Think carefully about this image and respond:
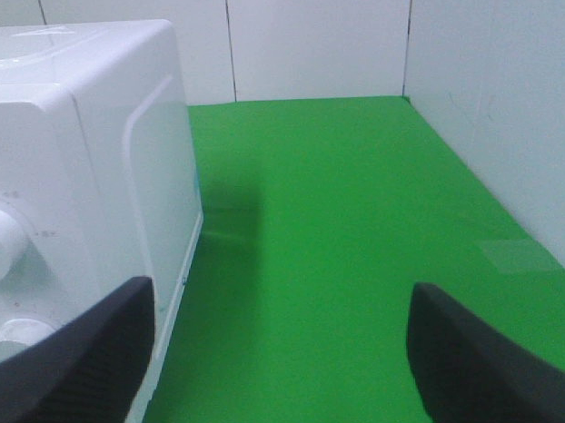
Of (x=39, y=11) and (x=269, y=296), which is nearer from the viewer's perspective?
(x=269, y=296)

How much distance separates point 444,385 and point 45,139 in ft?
0.642

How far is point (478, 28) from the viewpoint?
0.613m

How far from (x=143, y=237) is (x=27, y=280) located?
8.7 centimetres

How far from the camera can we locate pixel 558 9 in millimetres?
449

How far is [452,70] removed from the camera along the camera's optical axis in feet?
2.302

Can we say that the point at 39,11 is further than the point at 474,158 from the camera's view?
Yes

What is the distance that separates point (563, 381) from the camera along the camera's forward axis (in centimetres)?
7.8

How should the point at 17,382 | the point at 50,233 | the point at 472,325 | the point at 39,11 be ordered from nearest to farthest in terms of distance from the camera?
the point at 17,382, the point at 472,325, the point at 50,233, the point at 39,11

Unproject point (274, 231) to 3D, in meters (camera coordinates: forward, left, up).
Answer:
(0.549, 0.009, -0.025)

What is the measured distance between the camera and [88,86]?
24.1cm

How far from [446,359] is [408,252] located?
41.9 centimetres

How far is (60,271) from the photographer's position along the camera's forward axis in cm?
24.6

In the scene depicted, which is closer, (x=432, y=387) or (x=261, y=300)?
(x=432, y=387)

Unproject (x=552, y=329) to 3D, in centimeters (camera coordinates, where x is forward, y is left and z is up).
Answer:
(40.8, -23.9, -10.4)

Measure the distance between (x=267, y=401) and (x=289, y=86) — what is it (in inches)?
27.98

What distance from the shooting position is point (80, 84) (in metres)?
0.233

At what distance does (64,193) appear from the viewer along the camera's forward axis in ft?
0.737

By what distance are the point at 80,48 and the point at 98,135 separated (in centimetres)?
8.3

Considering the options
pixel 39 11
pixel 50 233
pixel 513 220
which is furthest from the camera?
pixel 39 11

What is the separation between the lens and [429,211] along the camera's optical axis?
577 mm

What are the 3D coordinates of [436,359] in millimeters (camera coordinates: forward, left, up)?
(106, -35, -34)
